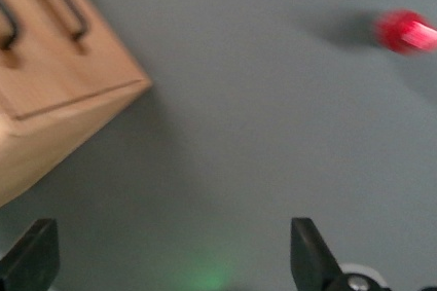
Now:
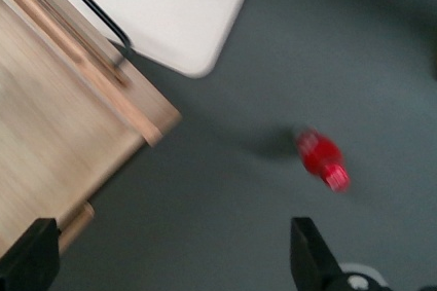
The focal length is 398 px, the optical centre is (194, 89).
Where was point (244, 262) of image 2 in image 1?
[304, 163]
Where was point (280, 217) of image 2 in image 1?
[352, 120]
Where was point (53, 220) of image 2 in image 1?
on the gripper
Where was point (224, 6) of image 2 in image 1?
out of view
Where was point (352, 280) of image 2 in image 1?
on the gripper
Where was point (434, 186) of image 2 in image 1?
out of view
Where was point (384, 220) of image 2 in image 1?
out of view
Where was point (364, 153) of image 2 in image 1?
out of view
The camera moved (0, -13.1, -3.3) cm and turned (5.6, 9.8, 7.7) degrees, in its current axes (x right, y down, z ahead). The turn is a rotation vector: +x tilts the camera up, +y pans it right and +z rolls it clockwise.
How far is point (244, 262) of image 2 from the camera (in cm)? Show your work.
In image 1: (304, 163)
Lens distortion: small
Without the rotation = (304, 163) rotated by (-5.6, -9.8, -7.7) degrees = (246, 190)
Shift in y = 190 − 262 = -72 px
Pixels from centre = 190 − 89 = 101 px
Depth = (focal length × move down − pixels from centre × move ahead) / shift = (398 × (-13.1) − 101 × (-3.3)) / (-72) = (-5213.8 − (-333.3)) / (-72) = -4880.5 / (-72) = 67.8 cm
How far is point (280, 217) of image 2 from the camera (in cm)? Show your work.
In image 1: (352, 120)
Lens distortion: small
Without the rotation = (352, 120) rotated by (-5.6, -9.8, -7.7) degrees = (284, 141)
Shift in y = 141 − 217 = -76 px
Pixels from centre = 141 − 89 = 52 px
Depth = (focal length × move down − pixels from centre × move ahead) / shift = (398 × (-13.1) − 52 × (-3.3)) / (-76) = (-5213.8 − (-171.6)) / (-76) = -5042.2 / (-76) = 66.3 cm
